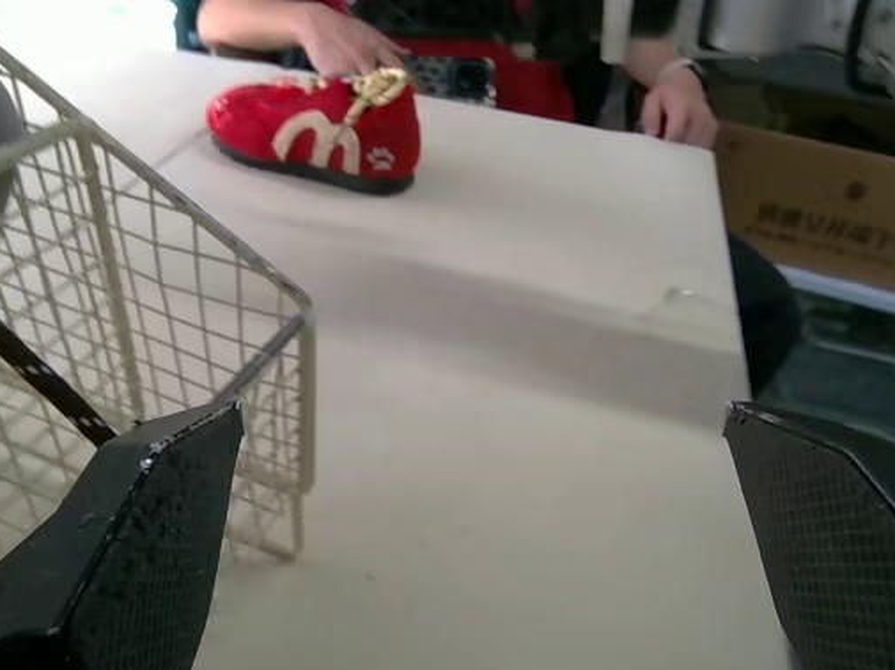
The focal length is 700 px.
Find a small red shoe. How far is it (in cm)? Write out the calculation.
Location: (344, 133)
Edges: (211, 132), (419, 132)
Span in the image = 419 - 211 = 208 px
Actual span ≈ 14.1 cm
Distance = focal length * actual span / span in the image = 700 * 14.1 / 208 = 47.5 cm
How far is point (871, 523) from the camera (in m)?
0.069
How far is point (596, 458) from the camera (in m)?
0.302
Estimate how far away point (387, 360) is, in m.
0.338
